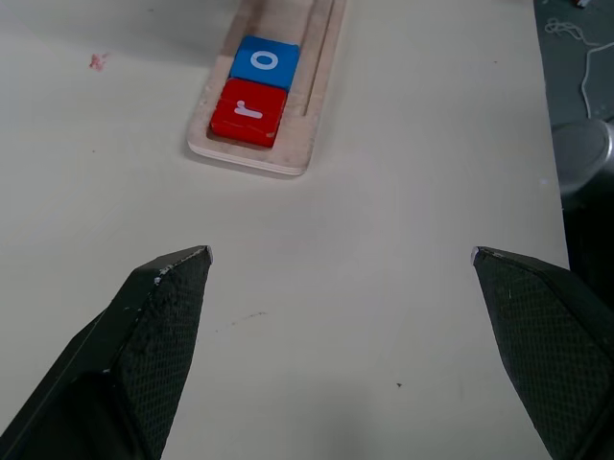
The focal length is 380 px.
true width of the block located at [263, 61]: 31 mm
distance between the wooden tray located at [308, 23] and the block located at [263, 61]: 46 mm
